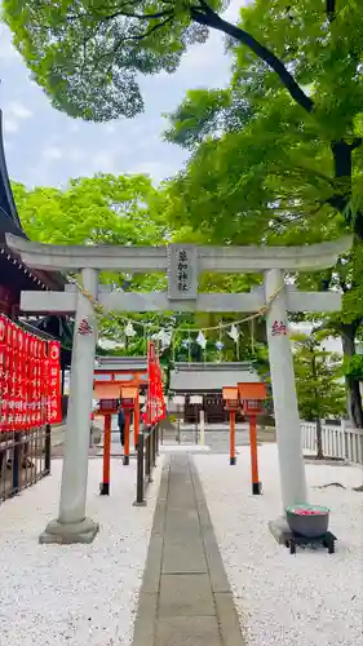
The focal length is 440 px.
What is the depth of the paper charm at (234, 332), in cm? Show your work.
Edges: (233, 323), (236, 342)
True size ≈ 36.8 cm
Apparent size = √((236 - 233)² + (342 - 323)²) = 19 px
Depth = focal length · true size / apparent size = 440 · 36.8 / 19 = 852.2 cm
